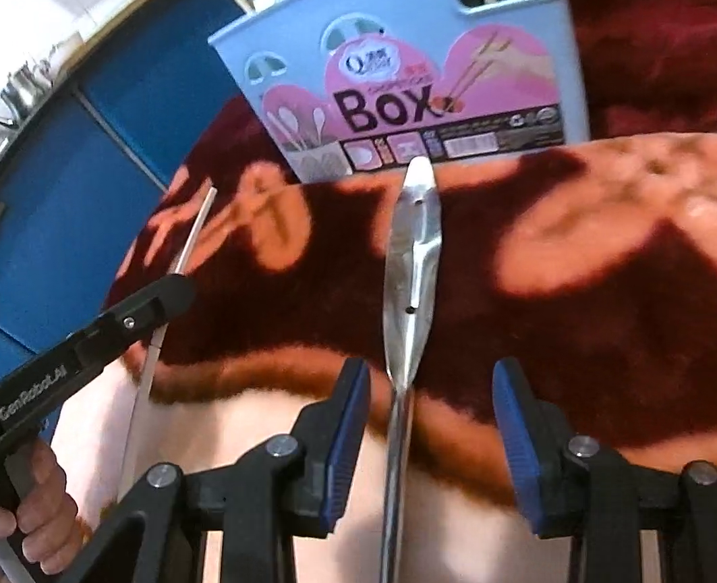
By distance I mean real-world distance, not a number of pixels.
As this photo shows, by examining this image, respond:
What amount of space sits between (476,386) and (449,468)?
0.096 feet

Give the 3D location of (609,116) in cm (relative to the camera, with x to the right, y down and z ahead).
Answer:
(13.5, -9.6, 18.2)

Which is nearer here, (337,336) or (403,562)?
(403,562)

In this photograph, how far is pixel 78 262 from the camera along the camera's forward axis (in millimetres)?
584

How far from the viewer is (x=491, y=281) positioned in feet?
0.498

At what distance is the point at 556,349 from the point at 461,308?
4.0 centimetres

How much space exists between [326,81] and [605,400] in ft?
0.610

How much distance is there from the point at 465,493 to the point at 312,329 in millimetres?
98

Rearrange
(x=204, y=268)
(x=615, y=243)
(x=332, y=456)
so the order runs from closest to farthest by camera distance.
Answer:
(x=332, y=456), (x=615, y=243), (x=204, y=268)

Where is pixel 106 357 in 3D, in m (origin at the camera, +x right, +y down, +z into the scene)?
(-0.103, 0.028, 0.144)

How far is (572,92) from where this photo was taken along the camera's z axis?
0.506 ft

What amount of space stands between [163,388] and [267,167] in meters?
0.194

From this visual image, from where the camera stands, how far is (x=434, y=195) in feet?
0.601

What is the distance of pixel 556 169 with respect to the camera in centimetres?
16.3

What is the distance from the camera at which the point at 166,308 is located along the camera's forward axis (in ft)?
0.594

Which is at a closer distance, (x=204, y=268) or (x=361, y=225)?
(x=361, y=225)

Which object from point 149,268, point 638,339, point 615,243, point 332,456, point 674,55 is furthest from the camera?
point 149,268

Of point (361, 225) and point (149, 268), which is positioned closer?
point (361, 225)

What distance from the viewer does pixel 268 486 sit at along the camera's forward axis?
0.072m

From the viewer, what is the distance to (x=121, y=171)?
23.71 inches

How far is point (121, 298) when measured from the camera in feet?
1.042

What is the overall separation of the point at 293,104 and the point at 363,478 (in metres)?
0.187

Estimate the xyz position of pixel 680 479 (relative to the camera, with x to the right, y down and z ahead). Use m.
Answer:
(0.063, 0.041, 0.059)
